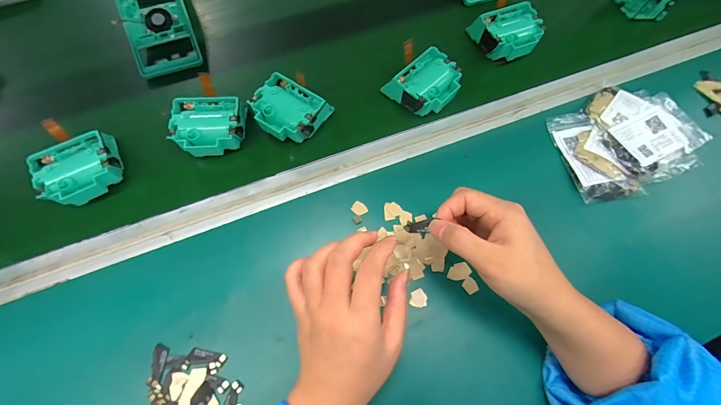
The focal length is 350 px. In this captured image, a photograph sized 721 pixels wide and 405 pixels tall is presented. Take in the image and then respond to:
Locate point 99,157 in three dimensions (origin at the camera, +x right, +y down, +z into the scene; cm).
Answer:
(-27.9, -4.8, 37.1)

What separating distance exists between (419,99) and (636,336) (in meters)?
0.312

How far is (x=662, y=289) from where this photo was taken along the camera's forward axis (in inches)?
17.35

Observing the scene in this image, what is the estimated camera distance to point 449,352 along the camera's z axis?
35.2cm

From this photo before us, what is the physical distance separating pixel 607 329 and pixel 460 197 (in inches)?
6.45

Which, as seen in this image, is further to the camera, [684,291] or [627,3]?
[627,3]

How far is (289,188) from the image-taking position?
407 mm

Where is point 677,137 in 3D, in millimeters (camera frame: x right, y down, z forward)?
(387, -79, 424)

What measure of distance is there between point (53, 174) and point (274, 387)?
1.058 ft

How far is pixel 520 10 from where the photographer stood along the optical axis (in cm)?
46.1

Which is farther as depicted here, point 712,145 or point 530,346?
point 712,145

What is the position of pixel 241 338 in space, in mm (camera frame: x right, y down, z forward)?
(-119, 137, 348)

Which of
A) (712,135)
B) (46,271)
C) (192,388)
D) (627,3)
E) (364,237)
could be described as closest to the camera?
(364,237)

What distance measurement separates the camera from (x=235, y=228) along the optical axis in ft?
1.265

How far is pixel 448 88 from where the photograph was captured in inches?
16.87

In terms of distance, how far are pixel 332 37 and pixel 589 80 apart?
1.358 ft

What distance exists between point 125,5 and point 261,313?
449 millimetres

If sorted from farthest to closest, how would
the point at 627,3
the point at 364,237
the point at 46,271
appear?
the point at 627,3, the point at 46,271, the point at 364,237

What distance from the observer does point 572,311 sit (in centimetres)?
28.4

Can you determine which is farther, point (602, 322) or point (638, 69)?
point (638, 69)

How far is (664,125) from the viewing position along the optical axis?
429 millimetres

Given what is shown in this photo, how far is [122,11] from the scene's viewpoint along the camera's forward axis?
1.513ft

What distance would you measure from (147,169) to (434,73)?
1.210 ft
